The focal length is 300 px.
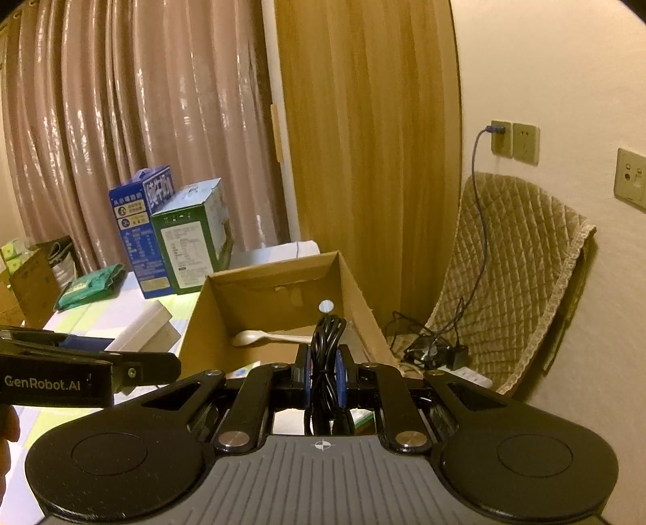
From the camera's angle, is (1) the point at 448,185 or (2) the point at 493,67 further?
(1) the point at 448,185

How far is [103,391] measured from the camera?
0.097 meters

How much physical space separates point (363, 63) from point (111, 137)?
1.371m

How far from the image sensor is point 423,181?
2.640ft

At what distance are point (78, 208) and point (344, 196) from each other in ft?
5.176

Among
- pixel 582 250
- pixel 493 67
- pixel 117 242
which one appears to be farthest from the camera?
pixel 117 242

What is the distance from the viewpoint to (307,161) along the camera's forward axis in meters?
0.726

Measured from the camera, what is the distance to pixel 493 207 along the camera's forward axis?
2.054ft

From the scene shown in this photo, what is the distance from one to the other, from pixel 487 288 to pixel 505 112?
0.443 m

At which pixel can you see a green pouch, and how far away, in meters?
[89,286], 0.638 meters

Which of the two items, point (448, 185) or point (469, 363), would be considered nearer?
point (469, 363)

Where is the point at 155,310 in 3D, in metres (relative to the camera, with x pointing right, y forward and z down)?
(-0.100, 0.162, 0.018)

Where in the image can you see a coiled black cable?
[329,339]

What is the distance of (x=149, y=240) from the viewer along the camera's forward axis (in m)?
0.582

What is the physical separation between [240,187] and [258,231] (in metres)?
0.259

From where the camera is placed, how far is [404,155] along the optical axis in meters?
0.757

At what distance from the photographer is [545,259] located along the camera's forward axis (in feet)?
1.545

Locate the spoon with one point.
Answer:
(258, 337)

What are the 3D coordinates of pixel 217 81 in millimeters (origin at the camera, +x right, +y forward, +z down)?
(-520, 1209, -987)

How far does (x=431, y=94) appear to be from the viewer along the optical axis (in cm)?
67.9
